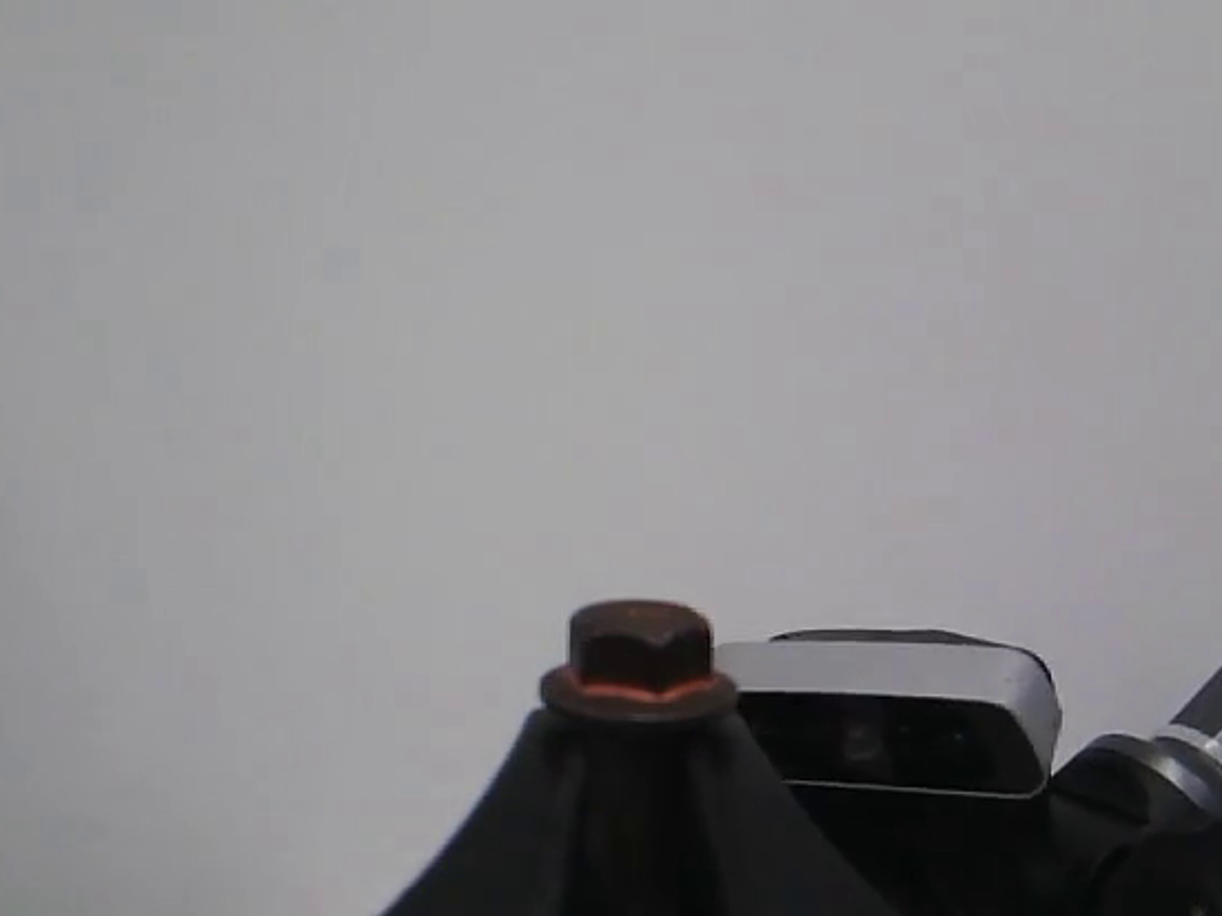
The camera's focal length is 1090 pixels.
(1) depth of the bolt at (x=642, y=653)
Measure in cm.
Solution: Approx. 10.5cm.
